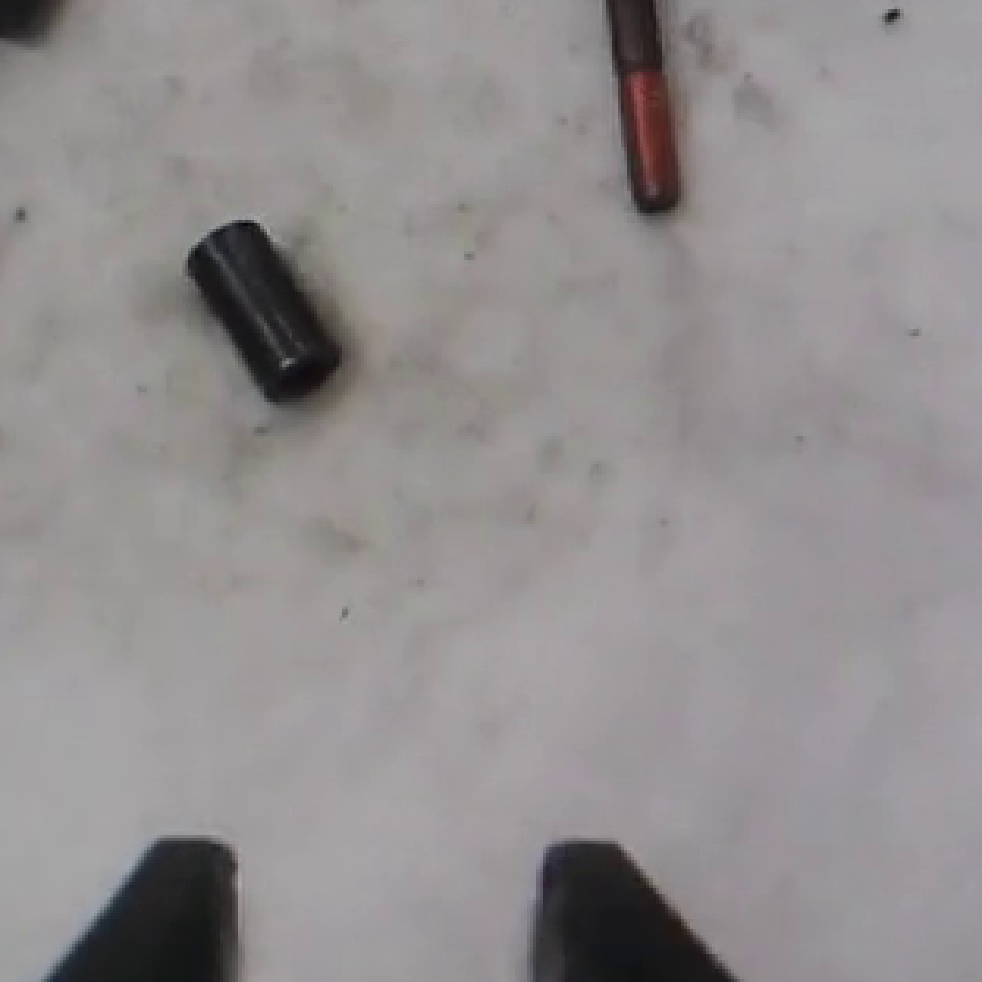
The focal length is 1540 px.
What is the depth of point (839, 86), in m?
0.309
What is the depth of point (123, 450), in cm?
31.6
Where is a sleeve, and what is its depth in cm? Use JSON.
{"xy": [261, 309], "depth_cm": 30.2}
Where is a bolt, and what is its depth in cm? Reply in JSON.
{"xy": [635, 29], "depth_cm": 30.9}
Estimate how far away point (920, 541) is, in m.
0.284
